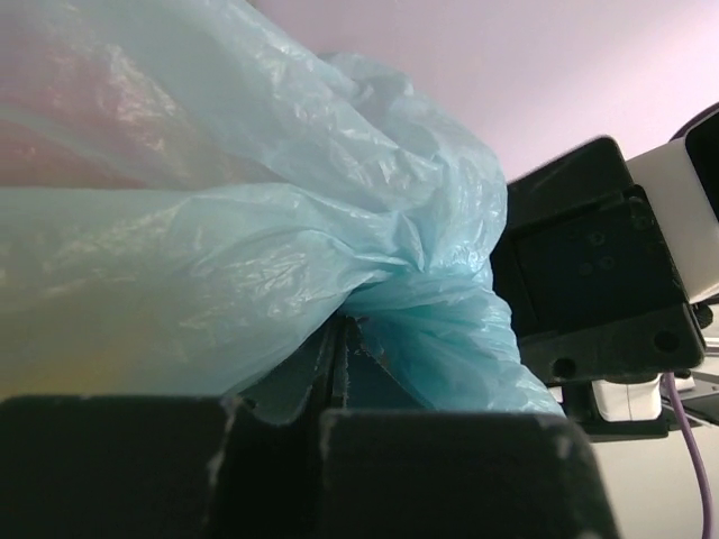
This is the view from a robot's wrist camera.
1. Do I correct left or right to get aligned with the plastic bag located at column 223, row 258?
left
2. Report the depth value at the plastic bag located at column 223, row 258. Give it in inches.
4.6 in
